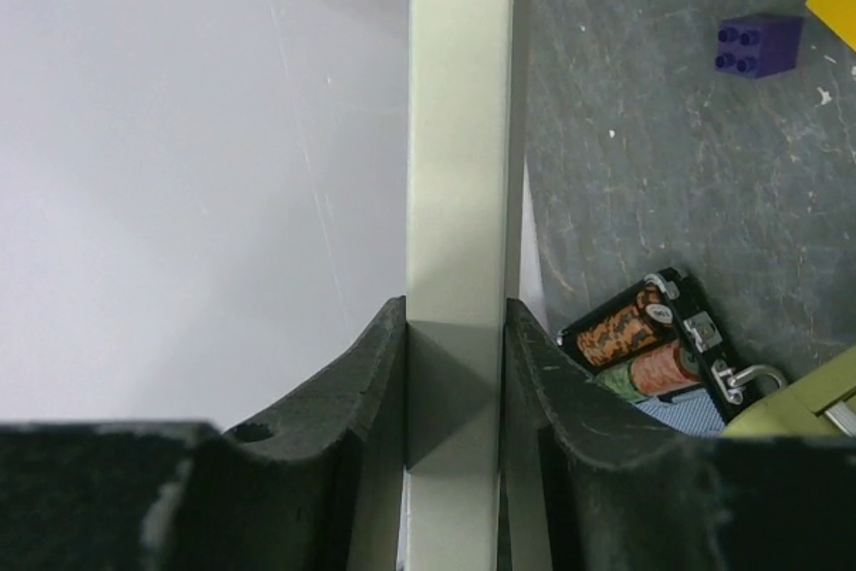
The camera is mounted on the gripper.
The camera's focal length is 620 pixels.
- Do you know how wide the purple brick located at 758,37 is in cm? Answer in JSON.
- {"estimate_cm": 4.9}
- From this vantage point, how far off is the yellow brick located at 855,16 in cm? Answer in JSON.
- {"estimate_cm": 33.6}
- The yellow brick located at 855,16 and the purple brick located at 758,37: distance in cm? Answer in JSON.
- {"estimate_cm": 4.9}
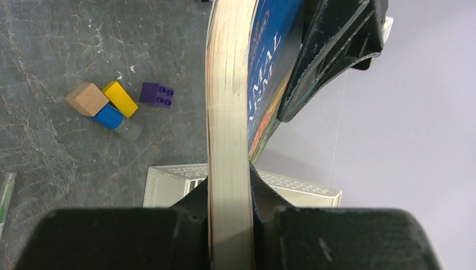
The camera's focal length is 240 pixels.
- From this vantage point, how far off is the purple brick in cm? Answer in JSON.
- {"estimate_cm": 36.1}
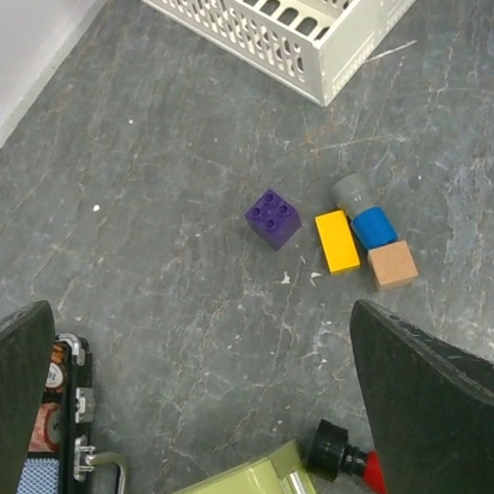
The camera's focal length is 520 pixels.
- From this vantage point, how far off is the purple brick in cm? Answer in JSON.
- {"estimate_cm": 42.7}
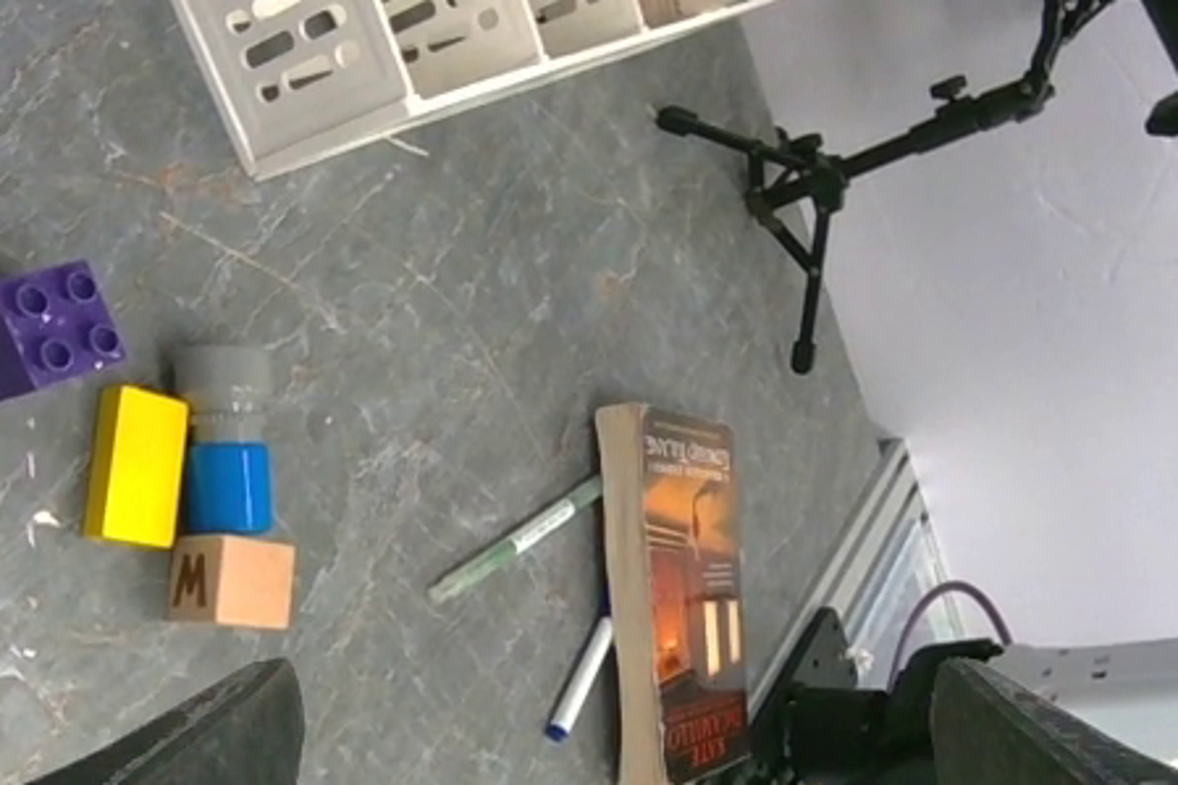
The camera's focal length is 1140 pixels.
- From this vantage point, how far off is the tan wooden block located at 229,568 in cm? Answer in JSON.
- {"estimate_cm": 37.6}
